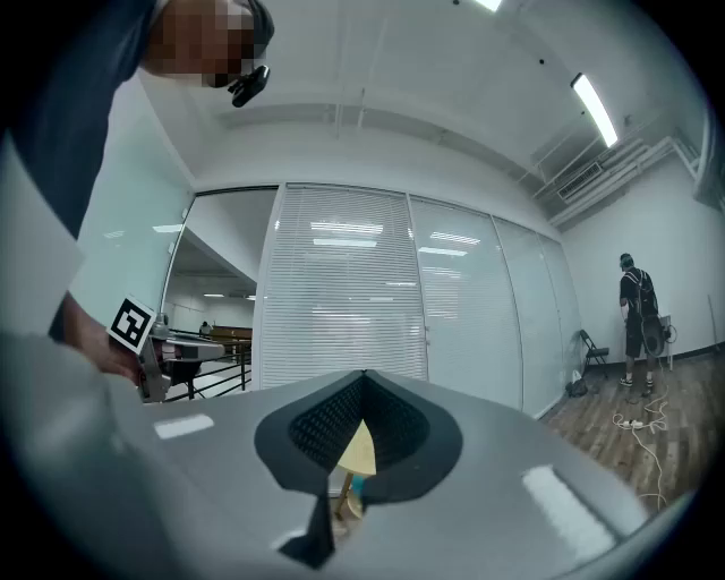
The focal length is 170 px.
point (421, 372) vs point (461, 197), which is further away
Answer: point (461, 197)
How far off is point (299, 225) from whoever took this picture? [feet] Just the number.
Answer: 4.0
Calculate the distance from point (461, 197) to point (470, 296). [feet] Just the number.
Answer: 3.8
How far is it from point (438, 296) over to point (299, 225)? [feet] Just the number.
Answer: 3.9
